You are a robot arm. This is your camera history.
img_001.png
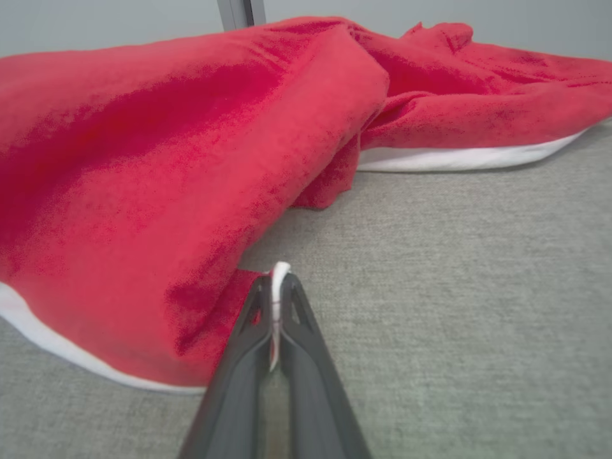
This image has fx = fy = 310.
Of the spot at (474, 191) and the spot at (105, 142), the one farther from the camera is the spot at (474, 191).
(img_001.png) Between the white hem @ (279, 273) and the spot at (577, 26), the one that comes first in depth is the white hem @ (279, 273).
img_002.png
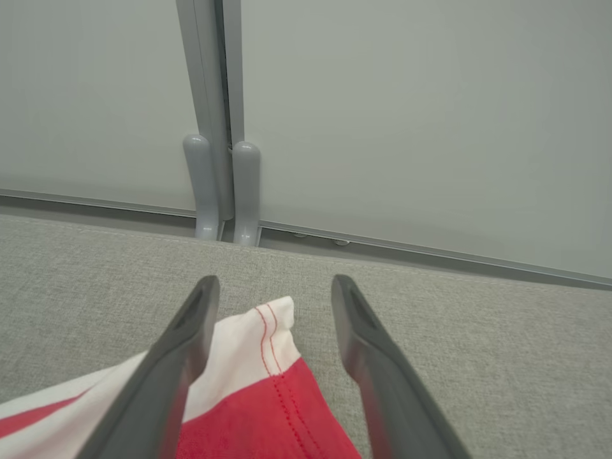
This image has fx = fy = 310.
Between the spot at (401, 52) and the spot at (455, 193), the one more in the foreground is the spot at (401, 52).
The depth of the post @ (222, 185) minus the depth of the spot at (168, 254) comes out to 306 mm.
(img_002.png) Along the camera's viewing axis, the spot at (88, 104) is 403 mm out.
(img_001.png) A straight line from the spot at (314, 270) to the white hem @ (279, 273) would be 19 mm long.
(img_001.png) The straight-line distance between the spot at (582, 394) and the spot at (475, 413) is 27 mm.
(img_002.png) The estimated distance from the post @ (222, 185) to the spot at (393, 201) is 266 mm.
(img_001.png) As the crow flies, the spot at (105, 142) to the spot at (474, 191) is 145 mm.
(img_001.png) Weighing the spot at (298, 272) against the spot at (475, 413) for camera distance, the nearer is the spot at (475, 413).
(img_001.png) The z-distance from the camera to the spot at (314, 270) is 109 mm.
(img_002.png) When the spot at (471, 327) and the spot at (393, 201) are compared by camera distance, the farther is the spot at (393, 201).
